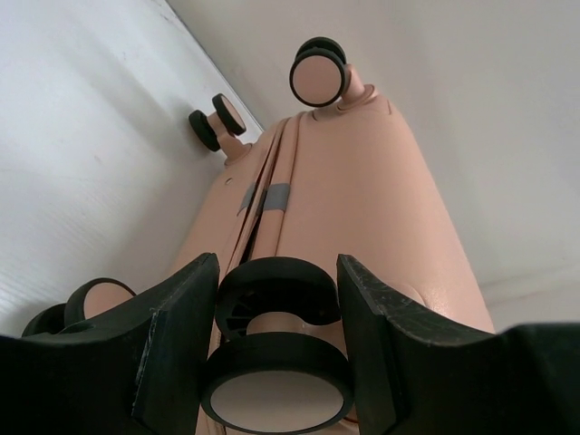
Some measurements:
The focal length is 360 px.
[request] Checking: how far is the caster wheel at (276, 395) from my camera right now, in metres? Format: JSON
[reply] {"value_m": 0.120}
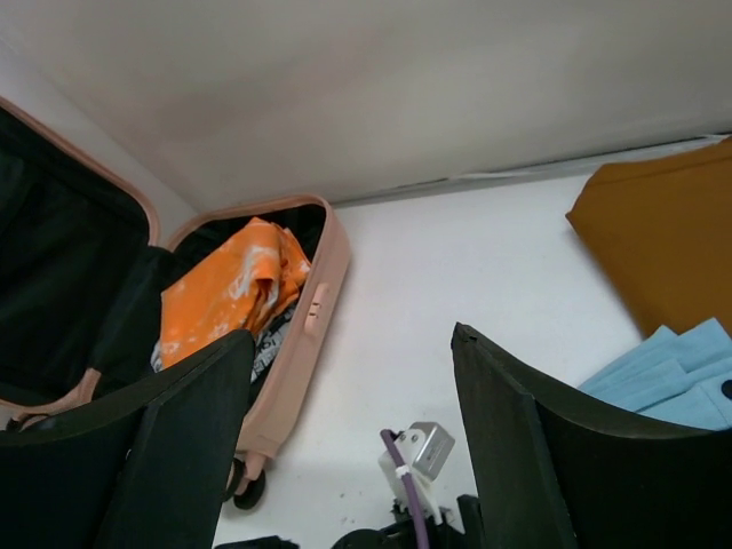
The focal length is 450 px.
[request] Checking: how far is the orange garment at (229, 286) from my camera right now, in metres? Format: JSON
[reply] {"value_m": 0.683}
